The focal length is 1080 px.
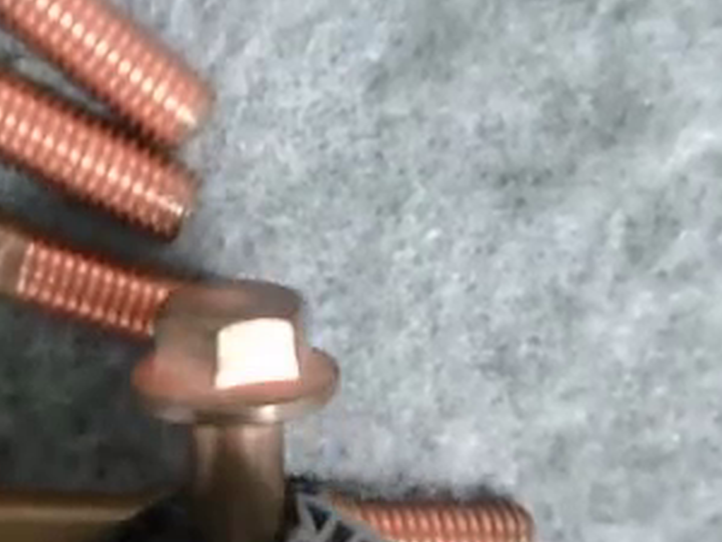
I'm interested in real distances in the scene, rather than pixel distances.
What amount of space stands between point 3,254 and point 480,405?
57 millimetres

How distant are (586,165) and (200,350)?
0.163 feet

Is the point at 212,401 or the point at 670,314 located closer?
the point at 212,401

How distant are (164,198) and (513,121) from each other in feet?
0.130

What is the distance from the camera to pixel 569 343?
0.420 feet

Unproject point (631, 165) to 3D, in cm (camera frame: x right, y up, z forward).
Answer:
(3.0, 1.2, 12.6)

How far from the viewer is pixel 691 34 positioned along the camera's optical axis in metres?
0.124

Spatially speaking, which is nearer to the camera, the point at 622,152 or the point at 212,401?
the point at 212,401

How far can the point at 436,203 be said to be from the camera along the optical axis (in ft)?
0.411

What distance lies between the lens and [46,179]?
11.9 centimetres

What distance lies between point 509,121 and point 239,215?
0.032 meters

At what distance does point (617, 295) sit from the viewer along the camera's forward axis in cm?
12.8

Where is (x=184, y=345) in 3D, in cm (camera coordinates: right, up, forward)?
(-1.7, -0.7, 10.5)

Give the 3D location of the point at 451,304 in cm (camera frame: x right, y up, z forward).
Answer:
(1.0, -0.4, 12.7)

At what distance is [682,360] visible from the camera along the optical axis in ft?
0.423

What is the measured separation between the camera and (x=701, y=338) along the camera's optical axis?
0.129m

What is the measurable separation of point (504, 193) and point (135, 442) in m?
0.052

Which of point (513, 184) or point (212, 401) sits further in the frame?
point (513, 184)

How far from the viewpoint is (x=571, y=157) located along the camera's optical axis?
4.93 inches

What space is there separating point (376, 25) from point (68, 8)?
0.109 ft

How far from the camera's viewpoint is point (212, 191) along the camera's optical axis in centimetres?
12.4
